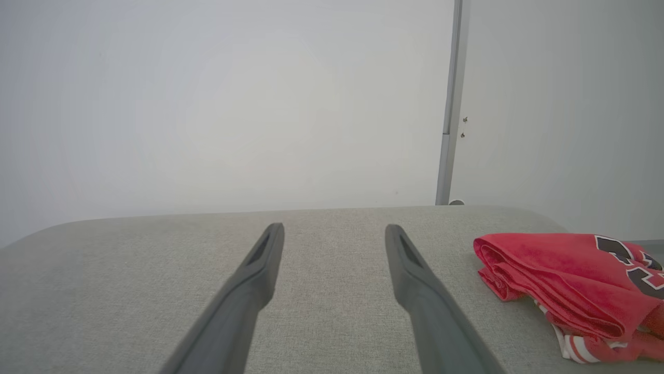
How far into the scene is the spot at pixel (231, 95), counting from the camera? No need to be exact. 58 cm
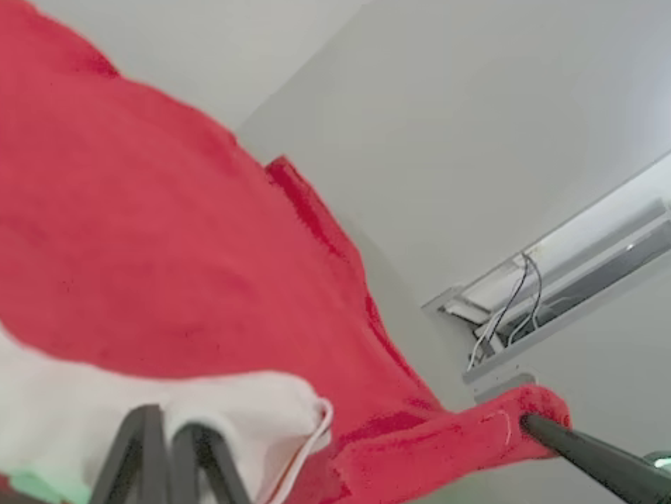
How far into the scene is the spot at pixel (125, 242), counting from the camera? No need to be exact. 30 cm
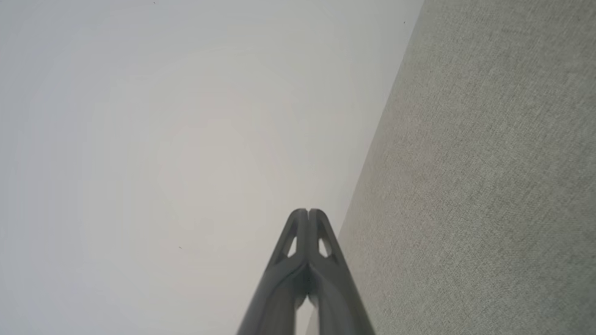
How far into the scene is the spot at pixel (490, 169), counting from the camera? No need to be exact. 18 cm
